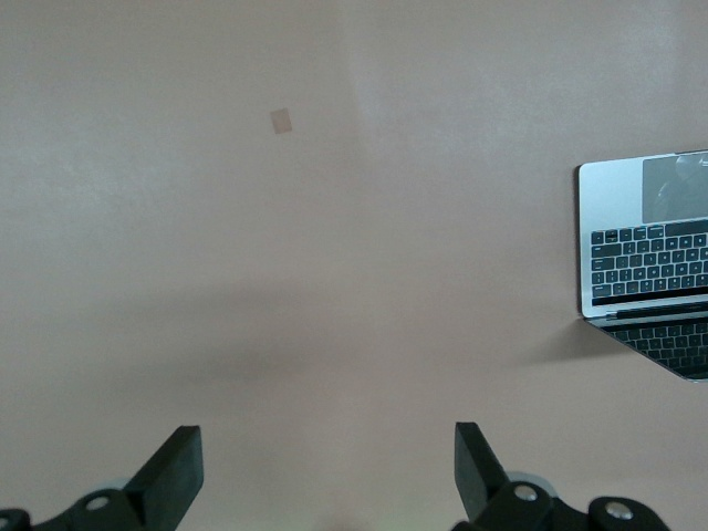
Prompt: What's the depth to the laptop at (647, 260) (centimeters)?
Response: 58 cm

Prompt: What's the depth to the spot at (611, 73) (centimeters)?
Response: 54 cm

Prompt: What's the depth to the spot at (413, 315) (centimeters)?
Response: 60 cm

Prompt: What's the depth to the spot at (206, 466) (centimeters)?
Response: 65 cm

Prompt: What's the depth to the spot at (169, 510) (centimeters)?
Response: 13 cm

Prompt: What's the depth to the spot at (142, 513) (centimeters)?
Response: 11 cm

